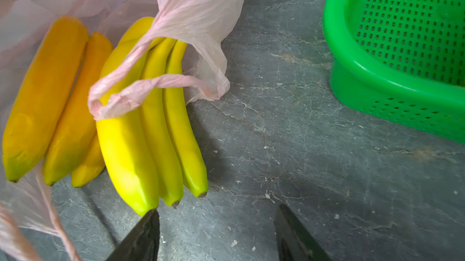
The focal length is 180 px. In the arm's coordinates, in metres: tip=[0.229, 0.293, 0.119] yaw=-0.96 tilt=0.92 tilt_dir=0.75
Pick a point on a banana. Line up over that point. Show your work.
Banana: pixel (41, 99)
Spot straight below the gripper: (234, 219)
Gap right in the image ≈ -0.175 m
Gap up in the image ≈ 0.096 m
Image right, in the arm's axes = (cos(yaw), sin(yaw)) = (cos(-0.96), sin(-0.96)) = (0.574, -0.819)
Image up, in the arm's axes = (-sin(yaw), cos(yaw)) = (0.819, 0.574)
Move = gap right · image right + gap up · image up = -0.175 · (0.574, -0.819) + 0.096 · (0.819, 0.574) = (-0.022, 0.198) m
Goal = tip + move = (0.229, 0.293) + (-0.022, 0.198) = (0.207, 0.491) m
Distance to move = √((-0.022)² + 0.198²) = 0.199 m
Already lined up (within 0.02 m)? 0.199 ≥ 0.02, so no
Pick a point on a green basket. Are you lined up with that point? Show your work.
Green basket: pixel (402, 27)
Spot straight below the gripper: (234, 219)
Gap right in the image ≈ 0.217 m
Gap up in the image ≈ 0.201 m
Image right, in the arm's axes = (cos(yaw), sin(yaw)) = (cos(-0.96), sin(-0.96)) = (0.574, -0.819)
Image up, in the arm's axes = (-sin(yaw), cos(yaw)) = (0.819, 0.574)
Move = gap right · image right + gap up · image up = 0.217 · (0.574, -0.819) + 0.201 · (0.819, 0.574) = (0.289, -0.062) m
Goal = tip + move = (0.229, 0.293) + (0.289, -0.062) = (0.518, 0.231) m
Distance to move = √(0.289² + (-0.062)²) = 0.296 m
Lined up (within 0.02 m)? 0.296 ≥ 0.02, so no
